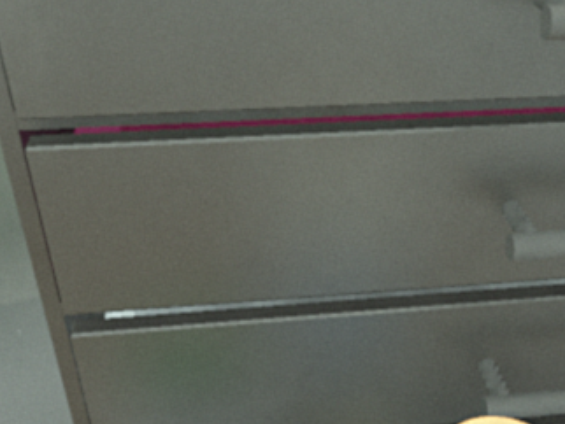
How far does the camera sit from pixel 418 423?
39.2 cm

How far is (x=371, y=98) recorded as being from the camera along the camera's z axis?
30.8 cm

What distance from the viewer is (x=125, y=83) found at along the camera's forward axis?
0.298m

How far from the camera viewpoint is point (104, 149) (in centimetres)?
31.0

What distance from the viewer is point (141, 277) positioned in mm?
337

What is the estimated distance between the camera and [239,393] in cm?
37.2

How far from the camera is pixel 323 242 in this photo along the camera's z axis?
33.6cm

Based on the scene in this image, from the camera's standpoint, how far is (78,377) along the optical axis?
373 mm
